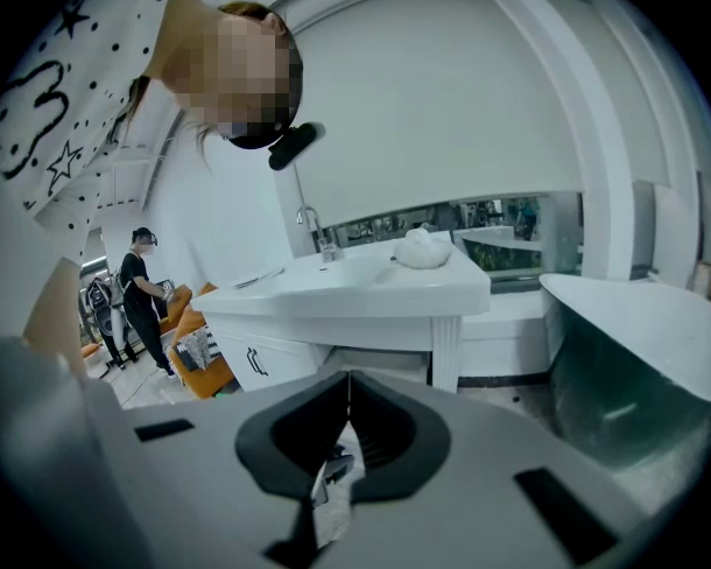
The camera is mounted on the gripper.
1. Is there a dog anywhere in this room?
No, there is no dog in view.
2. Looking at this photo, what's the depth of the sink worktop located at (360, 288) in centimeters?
Close to 27.3 centimeters.
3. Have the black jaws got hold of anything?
Nothing that can be clearly seen
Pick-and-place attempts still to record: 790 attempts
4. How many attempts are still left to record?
790 attempts
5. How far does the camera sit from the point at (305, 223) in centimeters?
104.7 centimeters.
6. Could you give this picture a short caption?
A wide-angle gripper view of a bright room with a white sink unit, a bathtub and people nearby.
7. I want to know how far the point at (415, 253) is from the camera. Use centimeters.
Estimated at 41.3 centimeters.
